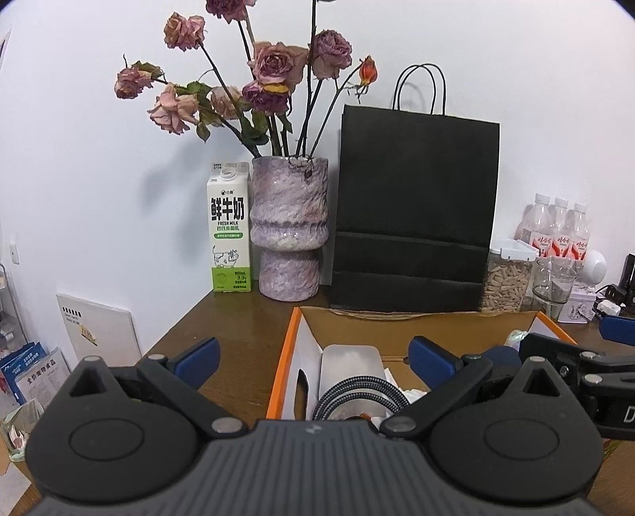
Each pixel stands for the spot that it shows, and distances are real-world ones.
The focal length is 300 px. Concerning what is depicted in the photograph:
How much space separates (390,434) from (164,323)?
800 millimetres

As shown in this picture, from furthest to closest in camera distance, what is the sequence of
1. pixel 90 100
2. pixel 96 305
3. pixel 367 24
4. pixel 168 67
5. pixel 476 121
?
pixel 96 305 > pixel 90 100 > pixel 168 67 > pixel 367 24 > pixel 476 121

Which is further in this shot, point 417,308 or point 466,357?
point 417,308

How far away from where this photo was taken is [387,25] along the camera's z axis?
0.425m

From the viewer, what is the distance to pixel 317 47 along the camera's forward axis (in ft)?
1.020

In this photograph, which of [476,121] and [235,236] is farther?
[235,236]

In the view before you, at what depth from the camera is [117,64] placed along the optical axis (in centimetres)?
51.2

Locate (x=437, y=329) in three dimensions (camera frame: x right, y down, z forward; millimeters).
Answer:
(150, 78, 335)

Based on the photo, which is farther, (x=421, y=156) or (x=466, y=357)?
(x=421, y=156)

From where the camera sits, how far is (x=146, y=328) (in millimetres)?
745

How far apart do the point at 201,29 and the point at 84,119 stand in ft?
1.818

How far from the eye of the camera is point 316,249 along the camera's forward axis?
0.512m

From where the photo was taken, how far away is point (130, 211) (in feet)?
2.087

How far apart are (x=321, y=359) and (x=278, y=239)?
20.6 cm

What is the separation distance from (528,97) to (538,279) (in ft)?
1.231

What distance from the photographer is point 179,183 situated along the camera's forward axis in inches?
23.40

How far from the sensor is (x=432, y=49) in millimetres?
428

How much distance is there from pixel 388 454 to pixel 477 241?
0.454 m

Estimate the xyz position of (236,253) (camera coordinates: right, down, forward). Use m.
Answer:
(-0.139, -0.023, 0.516)

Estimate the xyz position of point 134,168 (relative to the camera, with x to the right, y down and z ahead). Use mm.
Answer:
(-440, -239, 599)

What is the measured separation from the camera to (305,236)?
0.463m

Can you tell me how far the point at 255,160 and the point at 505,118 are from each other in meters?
0.492

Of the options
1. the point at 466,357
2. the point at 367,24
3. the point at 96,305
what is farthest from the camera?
the point at 96,305
